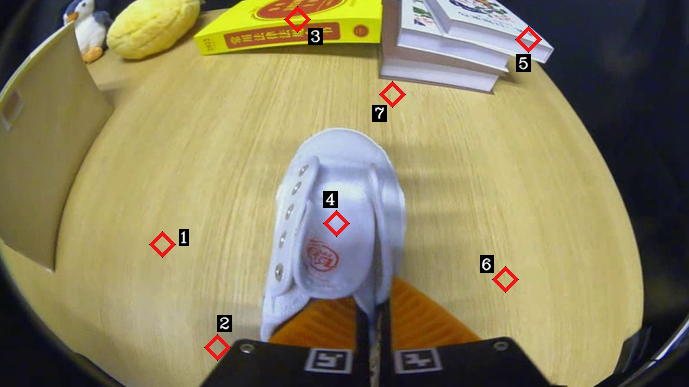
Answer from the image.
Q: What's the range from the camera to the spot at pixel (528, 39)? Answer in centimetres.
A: About 22.2 cm.
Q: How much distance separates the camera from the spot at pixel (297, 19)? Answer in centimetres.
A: About 25.8 cm.
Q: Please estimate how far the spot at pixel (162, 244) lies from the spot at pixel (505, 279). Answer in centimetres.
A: About 26.4 cm.
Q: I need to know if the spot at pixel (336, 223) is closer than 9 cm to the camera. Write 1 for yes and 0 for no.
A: 0
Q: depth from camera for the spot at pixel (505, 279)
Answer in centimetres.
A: About 17.6 cm.
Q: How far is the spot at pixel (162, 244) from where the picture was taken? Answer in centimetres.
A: About 17.4 cm.
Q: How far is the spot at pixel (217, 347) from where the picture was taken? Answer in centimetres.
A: About 13.9 cm.
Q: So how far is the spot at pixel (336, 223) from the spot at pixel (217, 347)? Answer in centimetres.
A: About 13.2 cm.
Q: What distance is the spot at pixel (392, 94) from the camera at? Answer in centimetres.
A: About 28.4 cm.
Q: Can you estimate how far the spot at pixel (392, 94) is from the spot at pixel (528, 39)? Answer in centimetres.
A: About 19.6 cm.
